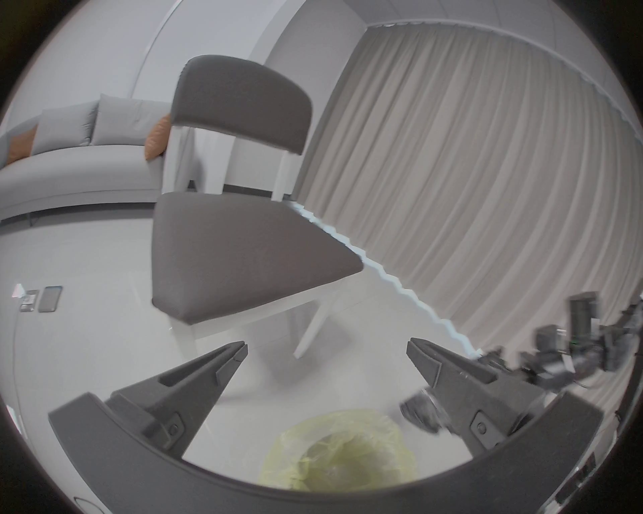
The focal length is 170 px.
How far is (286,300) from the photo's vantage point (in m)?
0.277

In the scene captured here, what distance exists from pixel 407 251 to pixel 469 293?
589 millimetres

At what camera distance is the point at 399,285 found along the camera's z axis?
4.654 ft

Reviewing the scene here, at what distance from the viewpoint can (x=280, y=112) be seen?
14.95 inches

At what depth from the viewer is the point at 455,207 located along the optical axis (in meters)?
1.045

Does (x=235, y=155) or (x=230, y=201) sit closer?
(x=230, y=201)

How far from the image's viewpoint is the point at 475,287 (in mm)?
1016

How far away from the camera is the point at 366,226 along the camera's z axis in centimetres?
159.5

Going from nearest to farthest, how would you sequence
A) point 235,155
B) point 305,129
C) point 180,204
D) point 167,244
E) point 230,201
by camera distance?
point 167,244 < point 180,204 < point 230,201 < point 305,129 < point 235,155

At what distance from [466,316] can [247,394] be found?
4.803 ft

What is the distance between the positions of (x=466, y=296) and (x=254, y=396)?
1.447m

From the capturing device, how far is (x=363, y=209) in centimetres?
162.3

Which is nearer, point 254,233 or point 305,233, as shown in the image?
point 254,233

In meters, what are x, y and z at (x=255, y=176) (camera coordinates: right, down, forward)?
(-0.770, -0.953, 1.832)

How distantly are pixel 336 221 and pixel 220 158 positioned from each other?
4.125 ft

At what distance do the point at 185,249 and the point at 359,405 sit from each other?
674mm

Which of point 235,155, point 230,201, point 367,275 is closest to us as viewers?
point 230,201

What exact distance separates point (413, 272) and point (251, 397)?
132.0cm

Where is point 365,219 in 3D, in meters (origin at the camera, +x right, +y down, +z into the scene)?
(0.408, -0.362, 1.570)

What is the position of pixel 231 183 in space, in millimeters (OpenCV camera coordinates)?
(-1012, -842, 1726)

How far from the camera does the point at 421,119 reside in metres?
1.117

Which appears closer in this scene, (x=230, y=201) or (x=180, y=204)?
(x=180, y=204)

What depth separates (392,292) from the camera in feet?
4.182
